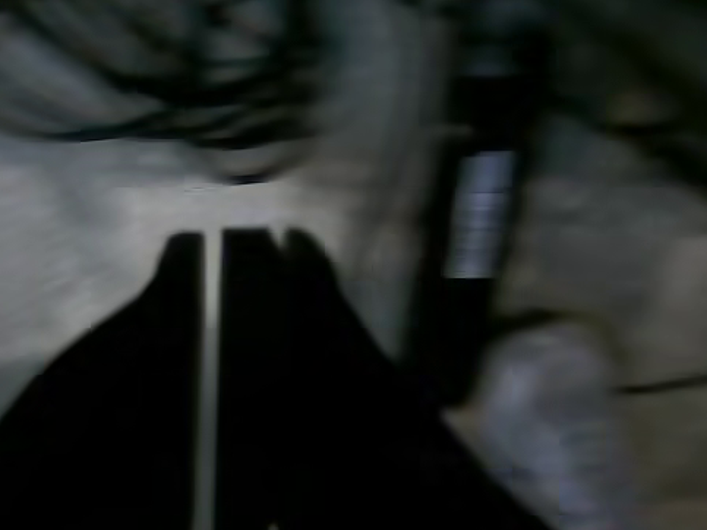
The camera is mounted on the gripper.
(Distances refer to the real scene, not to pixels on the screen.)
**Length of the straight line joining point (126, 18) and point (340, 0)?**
Roughly 16.2 cm.

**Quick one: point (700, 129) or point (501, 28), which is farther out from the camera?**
Point (501, 28).

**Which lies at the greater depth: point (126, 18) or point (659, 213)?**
Point (659, 213).

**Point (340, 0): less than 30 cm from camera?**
Nope.

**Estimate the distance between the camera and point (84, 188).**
Roughly 67.1 cm.

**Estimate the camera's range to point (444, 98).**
Roughly 63.0 cm.

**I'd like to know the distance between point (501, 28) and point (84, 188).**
Roughly 35.5 cm.

